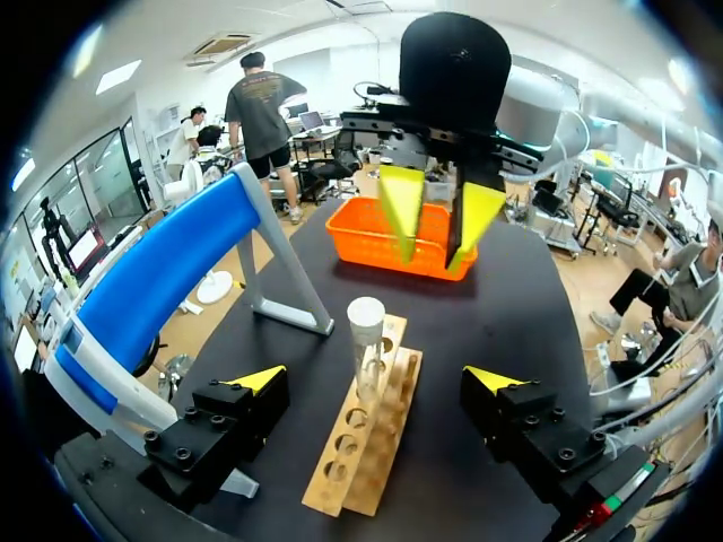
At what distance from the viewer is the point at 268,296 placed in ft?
1.457

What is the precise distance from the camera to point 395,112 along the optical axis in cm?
12.1

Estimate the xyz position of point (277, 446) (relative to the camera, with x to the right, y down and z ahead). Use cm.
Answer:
(-12.7, 21.8, 24.6)

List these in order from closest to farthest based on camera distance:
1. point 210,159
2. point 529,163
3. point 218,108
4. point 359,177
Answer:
point 529,163 → point 210,159 → point 218,108 → point 359,177

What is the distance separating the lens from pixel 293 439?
25.6 centimetres

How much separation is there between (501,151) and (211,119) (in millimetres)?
2950

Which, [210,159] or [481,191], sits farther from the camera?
[210,159]

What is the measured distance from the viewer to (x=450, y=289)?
17.41 inches

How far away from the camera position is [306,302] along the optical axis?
13.20 inches

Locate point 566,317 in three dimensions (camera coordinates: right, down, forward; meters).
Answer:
(0.401, 0.073, 0.372)

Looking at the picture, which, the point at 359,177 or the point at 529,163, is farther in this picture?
the point at 359,177

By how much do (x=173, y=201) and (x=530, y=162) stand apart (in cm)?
168.7

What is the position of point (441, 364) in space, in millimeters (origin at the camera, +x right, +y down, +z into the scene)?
(103, 122, 335)

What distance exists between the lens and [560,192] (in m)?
1.684

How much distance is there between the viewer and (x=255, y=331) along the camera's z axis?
0.385 m

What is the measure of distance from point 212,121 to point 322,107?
3464 mm

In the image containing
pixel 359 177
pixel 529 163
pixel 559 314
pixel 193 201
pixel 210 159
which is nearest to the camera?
pixel 529 163

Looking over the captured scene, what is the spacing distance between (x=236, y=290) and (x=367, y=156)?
114.14 inches

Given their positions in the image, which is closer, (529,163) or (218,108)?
(529,163)

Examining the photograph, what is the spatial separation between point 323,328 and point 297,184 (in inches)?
96.63

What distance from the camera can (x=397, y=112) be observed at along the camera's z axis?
0.398ft

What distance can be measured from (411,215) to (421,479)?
0.979 feet

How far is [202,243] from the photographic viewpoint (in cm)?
18.2
